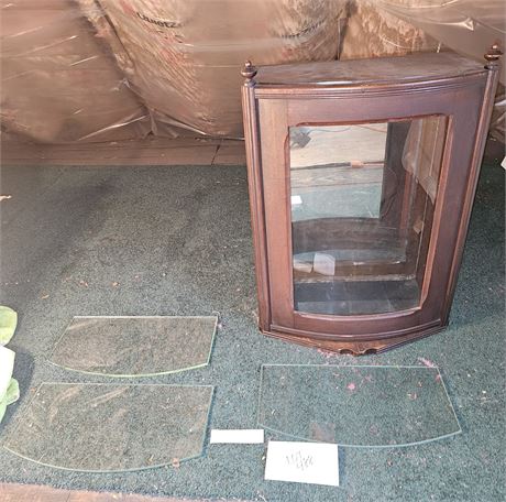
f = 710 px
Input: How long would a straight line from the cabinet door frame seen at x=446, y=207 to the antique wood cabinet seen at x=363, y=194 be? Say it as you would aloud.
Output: eighteen centimetres
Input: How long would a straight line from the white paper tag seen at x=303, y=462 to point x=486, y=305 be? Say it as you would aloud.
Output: sixty centimetres
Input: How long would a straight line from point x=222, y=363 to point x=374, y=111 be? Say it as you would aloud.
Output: sixty-three centimetres
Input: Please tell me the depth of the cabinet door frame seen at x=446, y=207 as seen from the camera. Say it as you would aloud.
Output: one hundred thirty-six centimetres
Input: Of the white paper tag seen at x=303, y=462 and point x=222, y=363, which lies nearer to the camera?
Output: the white paper tag seen at x=303, y=462
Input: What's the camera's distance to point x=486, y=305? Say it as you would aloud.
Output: one hundred sixty-two centimetres
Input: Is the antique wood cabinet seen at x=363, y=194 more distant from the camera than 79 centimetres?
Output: yes
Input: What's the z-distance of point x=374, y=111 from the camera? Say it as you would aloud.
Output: one hundred twenty-four centimetres
